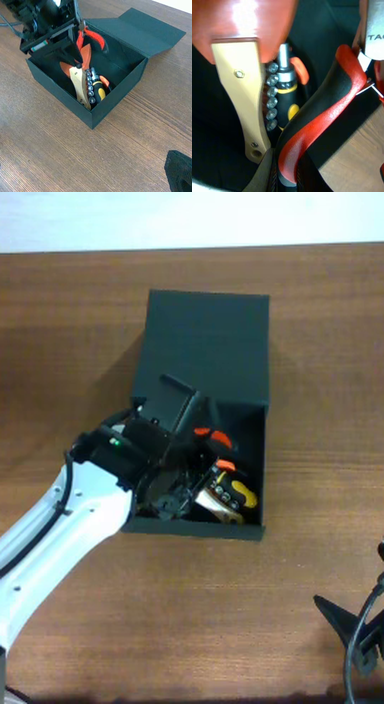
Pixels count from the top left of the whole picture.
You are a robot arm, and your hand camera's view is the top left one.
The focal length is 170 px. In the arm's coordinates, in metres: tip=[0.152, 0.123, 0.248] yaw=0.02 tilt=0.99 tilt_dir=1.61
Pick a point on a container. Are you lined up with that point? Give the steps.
Container: at (62, 96)
Where the gripper would land if lowered vertically: (87, 189)
Error right in the picture ≈ -0.051 m
Error up in the picture ≈ 0.174 m
Picture right, in the arm's axes = (cos(yaw), sin(yaw)) = (cos(0.02), sin(0.02)) = (1.000, 0.020)
Picture up, in the arm's axes = (-sin(yaw), cos(yaw)) = (-0.020, 1.000)
Move = error right · picture right + error up · picture up = -0.051 · (1.000, 0.020) + 0.174 · (-0.020, 1.000) = (-0.054, 0.173) m
Target = tip + move = (0.152, 0.123) + (-0.054, 0.173) = (0.098, 0.296) m
Length of the move = √((-0.054)² + 0.173²) = 0.181 m
Lined up (within 0.02 m)? 0.181 ≥ 0.02, so no
